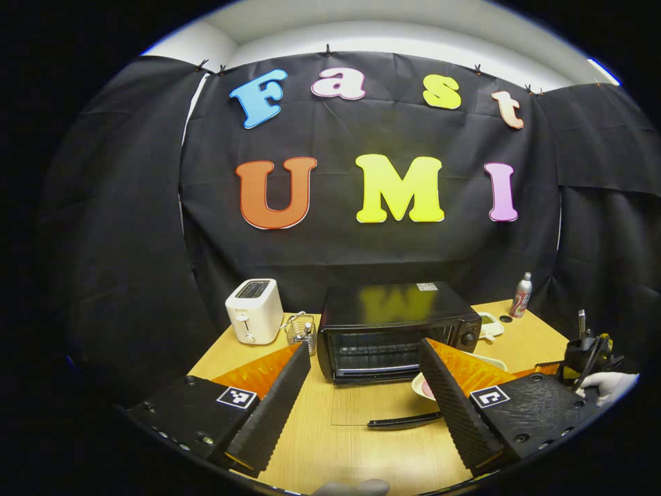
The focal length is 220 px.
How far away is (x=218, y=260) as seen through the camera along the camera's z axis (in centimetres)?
81.1

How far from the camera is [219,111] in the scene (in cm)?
69.3

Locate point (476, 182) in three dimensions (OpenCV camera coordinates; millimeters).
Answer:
(576, -310, 712)

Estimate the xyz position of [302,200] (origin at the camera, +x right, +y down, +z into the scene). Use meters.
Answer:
(-0.104, -0.194, 0.772)

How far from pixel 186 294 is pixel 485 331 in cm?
106.9

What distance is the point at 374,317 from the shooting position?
0.391 m

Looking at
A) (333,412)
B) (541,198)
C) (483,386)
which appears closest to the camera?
(483,386)

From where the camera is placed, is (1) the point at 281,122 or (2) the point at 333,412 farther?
(1) the point at 281,122

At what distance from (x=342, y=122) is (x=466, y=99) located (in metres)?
0.616

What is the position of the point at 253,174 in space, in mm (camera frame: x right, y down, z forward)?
(-302, -310, 757)

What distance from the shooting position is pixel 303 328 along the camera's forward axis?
0.608 meters

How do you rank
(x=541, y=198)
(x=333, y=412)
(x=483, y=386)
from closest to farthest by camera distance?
(x=483, y=386), (x=333, y=412), (x=541, y=198)

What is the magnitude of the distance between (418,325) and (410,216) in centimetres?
52.6

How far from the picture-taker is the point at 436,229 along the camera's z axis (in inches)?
29.82

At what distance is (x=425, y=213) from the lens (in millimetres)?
759

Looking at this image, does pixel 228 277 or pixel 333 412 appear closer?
pixel 333 412

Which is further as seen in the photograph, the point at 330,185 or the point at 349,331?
the point at 330,185

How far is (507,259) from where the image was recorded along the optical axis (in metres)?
0.732

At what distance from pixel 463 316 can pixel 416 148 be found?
2.327 ft

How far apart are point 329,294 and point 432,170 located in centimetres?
64.5

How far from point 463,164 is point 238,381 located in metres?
0.968

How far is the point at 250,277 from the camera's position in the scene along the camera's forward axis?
2.676ft

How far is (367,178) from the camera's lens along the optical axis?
754 millimetres
